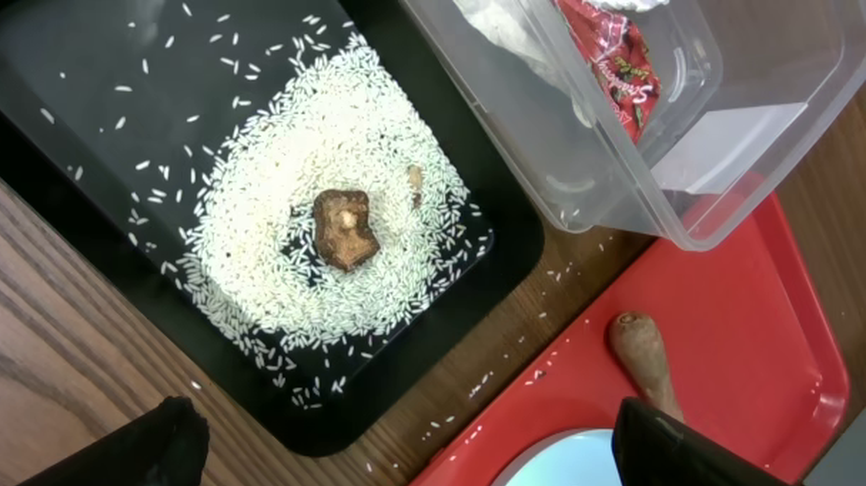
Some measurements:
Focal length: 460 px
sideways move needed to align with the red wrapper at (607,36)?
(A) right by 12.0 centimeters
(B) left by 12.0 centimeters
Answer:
A
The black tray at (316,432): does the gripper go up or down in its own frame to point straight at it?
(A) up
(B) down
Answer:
B
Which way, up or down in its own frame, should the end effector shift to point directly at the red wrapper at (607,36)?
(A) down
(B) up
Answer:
B
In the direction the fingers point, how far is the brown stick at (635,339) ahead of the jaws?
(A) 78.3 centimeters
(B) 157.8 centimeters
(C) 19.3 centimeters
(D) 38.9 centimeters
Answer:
C
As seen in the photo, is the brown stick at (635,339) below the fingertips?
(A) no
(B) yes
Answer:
A
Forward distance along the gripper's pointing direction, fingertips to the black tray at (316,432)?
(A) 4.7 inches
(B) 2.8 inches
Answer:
A
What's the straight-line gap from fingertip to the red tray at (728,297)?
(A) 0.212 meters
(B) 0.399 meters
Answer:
B
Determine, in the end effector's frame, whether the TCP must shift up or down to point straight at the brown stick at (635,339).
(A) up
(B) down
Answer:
B
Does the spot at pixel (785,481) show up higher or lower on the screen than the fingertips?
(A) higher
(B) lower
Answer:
B
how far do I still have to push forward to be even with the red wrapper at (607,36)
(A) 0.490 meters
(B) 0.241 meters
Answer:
B
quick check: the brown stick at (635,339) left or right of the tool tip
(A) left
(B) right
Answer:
B
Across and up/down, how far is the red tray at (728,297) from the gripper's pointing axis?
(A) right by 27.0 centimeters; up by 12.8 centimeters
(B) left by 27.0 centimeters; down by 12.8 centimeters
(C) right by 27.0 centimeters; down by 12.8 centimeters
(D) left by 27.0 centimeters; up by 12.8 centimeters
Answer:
C
